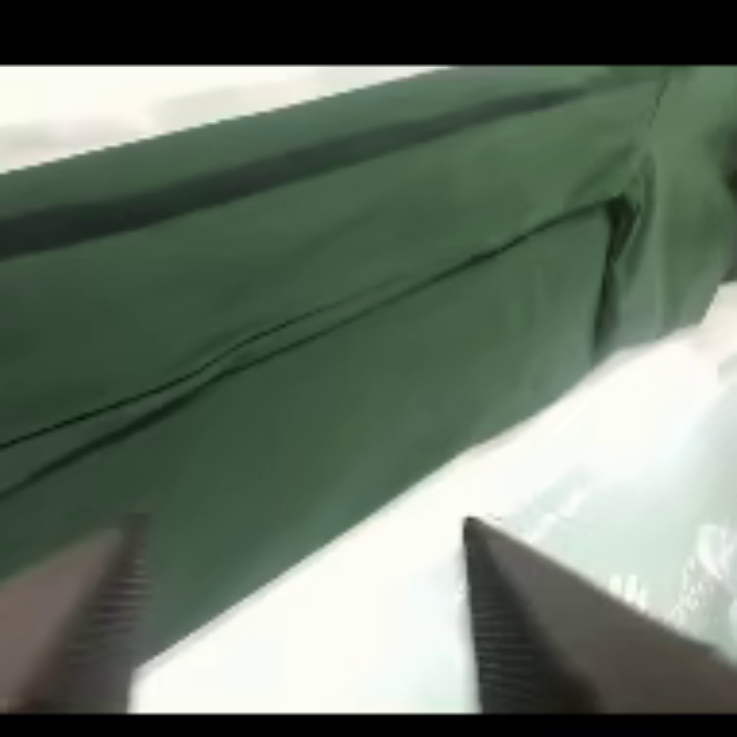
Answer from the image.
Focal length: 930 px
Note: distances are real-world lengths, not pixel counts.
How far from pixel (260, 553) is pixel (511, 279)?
around 18.8 centimetres
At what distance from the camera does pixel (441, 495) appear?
around 40.6 centimetres
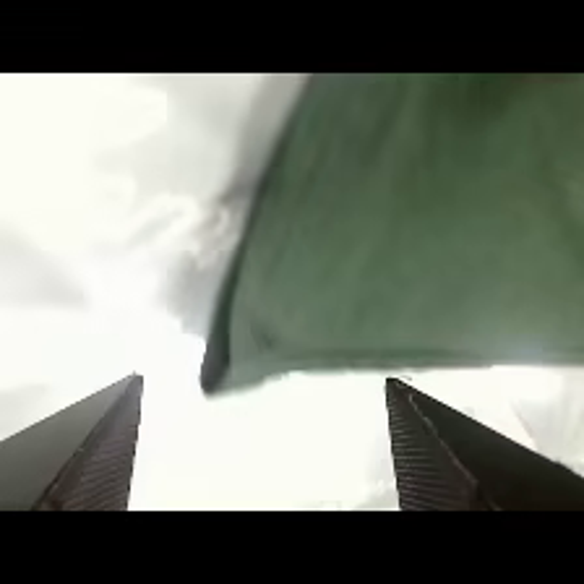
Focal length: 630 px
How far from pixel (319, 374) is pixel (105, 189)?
around 12.2 centimetres
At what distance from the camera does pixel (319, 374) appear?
around 24.5 centimetres
